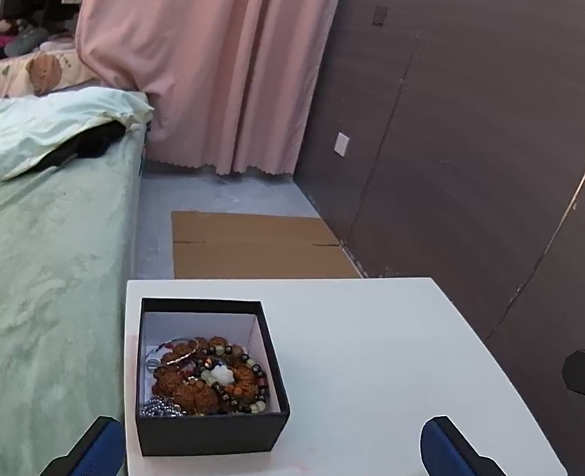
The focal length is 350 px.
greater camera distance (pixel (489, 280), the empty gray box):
Not in the image.
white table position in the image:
(383, 352)
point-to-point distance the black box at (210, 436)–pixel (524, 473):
0.324 metres.
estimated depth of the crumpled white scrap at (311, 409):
Crumpled white scrap not found.
